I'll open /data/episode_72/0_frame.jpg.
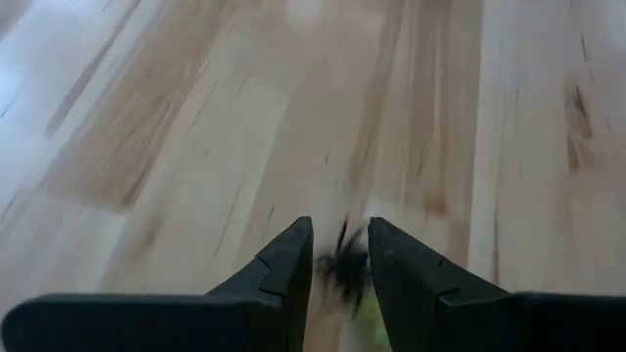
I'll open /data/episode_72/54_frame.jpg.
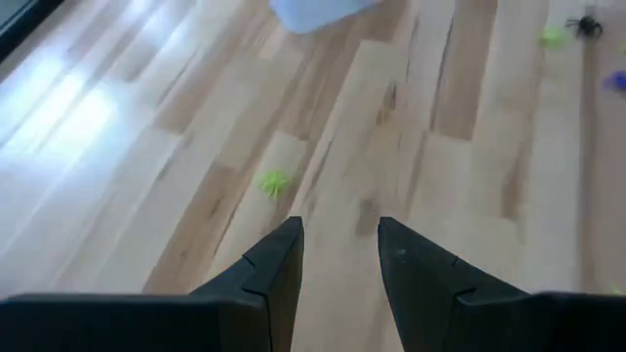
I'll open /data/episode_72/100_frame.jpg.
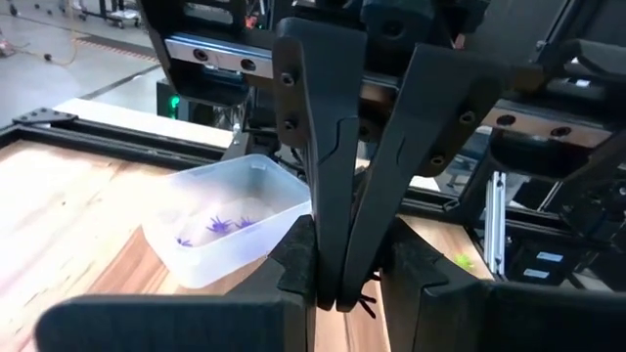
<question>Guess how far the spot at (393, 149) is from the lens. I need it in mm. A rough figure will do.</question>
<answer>~90 mm</answer>
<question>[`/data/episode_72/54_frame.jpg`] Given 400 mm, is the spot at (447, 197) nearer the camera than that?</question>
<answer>yes</answer>
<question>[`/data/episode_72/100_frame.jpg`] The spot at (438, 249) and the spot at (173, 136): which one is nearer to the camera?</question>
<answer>the spot at (438, 249)</answer>
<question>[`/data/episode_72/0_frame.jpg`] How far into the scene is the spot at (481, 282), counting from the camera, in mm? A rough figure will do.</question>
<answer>~65 mm</answer>
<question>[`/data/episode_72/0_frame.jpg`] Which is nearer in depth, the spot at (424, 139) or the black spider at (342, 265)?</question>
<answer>the black spider at (342, 265)</answer>
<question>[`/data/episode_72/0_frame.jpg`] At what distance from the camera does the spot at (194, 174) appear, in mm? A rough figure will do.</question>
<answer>~129 mm</answer>
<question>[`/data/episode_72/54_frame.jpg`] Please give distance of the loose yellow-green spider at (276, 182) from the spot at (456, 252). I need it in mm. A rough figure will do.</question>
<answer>~160 mm</answer>
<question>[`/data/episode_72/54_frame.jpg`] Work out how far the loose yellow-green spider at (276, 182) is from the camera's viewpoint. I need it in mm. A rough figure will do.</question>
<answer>~284 mm</answer>
